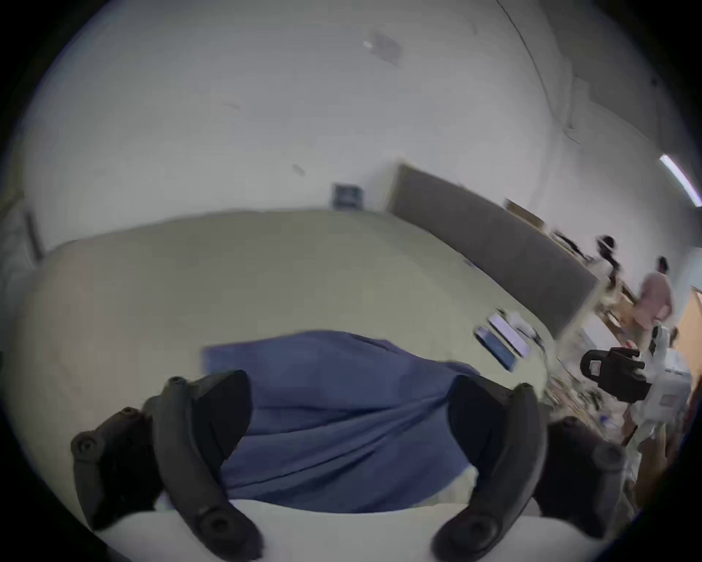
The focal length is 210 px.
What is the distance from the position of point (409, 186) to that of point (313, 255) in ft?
2.69

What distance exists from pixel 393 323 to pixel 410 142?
1171 millimetres

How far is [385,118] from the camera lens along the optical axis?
2.956 feet

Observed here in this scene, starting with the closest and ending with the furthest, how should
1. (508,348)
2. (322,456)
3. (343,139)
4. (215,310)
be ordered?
(322,456)
(215,310)
(508,348)
(343,139)

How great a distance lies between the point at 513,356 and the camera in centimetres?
41.1

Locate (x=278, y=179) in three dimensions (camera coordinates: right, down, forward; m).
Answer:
(-0.344, -0.479, 0.859)

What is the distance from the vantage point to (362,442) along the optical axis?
216mm

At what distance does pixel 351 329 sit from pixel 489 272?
2.280 feet

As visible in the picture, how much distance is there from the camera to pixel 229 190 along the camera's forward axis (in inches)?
30.12

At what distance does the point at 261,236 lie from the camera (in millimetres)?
618

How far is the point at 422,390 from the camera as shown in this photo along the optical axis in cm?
29.2

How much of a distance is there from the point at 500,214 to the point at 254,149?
1.07 m

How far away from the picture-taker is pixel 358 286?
0.51 meters

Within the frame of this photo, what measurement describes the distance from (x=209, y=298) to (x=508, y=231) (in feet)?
3.27

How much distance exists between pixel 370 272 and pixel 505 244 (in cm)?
59.2

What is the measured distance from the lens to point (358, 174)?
3.457 feet

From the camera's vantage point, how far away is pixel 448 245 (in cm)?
89.1

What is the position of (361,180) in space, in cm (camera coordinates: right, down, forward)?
(5.7, -57.1, 108.7)

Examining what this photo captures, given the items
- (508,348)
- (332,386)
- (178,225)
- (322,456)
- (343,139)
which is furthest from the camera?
(343,139)

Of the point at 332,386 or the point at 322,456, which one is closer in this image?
the point at 322,456

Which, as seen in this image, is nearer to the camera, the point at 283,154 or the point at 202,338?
the point at 202,338

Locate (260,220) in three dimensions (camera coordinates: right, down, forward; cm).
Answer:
(-35.1, -23.7, 73.0)

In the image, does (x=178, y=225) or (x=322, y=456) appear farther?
(x=178, y=225)
